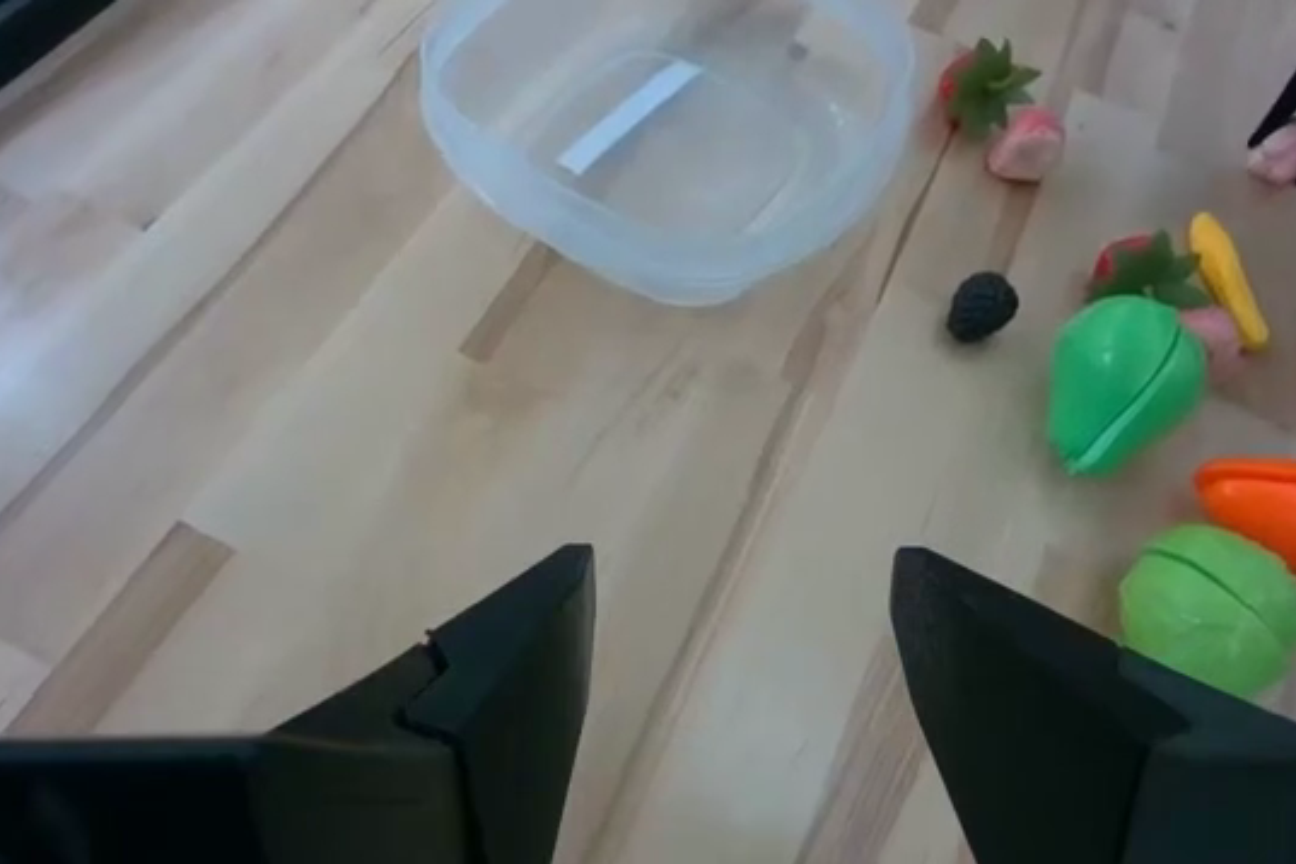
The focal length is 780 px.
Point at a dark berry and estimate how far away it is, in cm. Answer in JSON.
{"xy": [983, 312], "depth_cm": 29.0}
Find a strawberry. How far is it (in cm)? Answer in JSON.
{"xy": [983, 85], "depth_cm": 33.7}
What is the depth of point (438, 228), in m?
0.304
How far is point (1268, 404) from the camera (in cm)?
30.2
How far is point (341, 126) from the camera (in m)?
0.322
